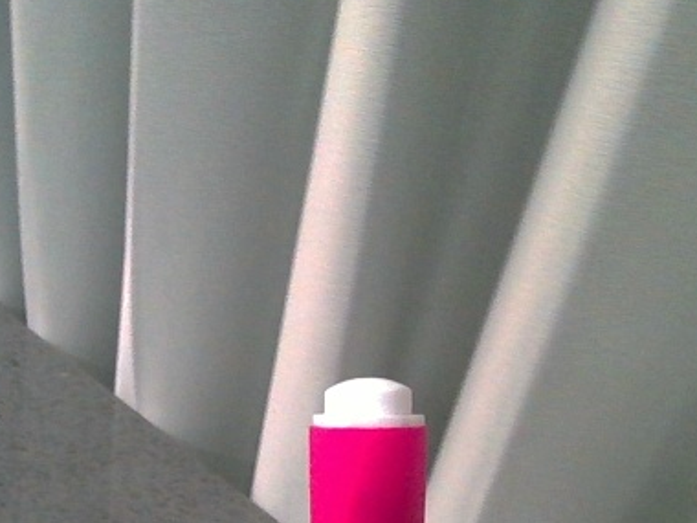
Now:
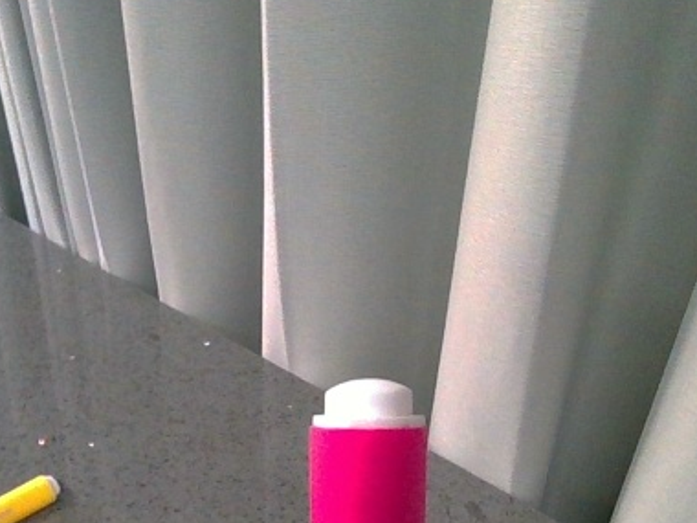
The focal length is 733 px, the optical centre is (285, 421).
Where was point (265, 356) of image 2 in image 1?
[116, 394]
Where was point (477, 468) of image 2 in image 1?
[285, 519]
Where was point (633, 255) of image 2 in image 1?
[419, 352]
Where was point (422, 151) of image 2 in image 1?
[259, 235]
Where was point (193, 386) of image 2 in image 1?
[41, 415]
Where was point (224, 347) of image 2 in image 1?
[79, 380]
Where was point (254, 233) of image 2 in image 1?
[117, 279]
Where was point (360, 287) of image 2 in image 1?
[201, 343]
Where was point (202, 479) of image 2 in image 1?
[30, 506]
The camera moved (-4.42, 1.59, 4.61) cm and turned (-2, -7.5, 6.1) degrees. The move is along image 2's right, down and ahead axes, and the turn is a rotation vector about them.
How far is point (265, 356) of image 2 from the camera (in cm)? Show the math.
Same point in image 1: (116, 394)
Lens distortion: small
With the camera's turn undone = (116, 394) rotated by (2, 7.5, -6.1) degrees = (211, 382)
Shift in x = 211 − 265 = -54 px
Pixels from centre = 211 − 285 = -74 px
Depth = (focal length × move right − pixels from centre × move ahead) ÷ shift = (733 × (-4.42) − (-74) × 4.61) ÷ (-54) = (-3239.86 − (-341.14)) ÷ (-54) = -2898.72 ÷ (-54) = 53.7 cm
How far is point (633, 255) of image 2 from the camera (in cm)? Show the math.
Same point in image 1: (419, 352)
Lens distortion: small
With the camera's turn undone = (419, 352) rotated by (2, 7.5, -6.1) degrees = (512, 304)
Shift in x = 512 − 633 = -121 px
Pixels from centre = 512 − 285 = 227 px
Depth = (focal length × move right − pixels from centre × move ahead) ÷ shift = (733 × (-4.42) − 227 × 4.61) ÷ (-121) = (-3239.86 − 1046.47) ÷ (-121) = -4286.33 ÷ (-121) = 35.4 cm
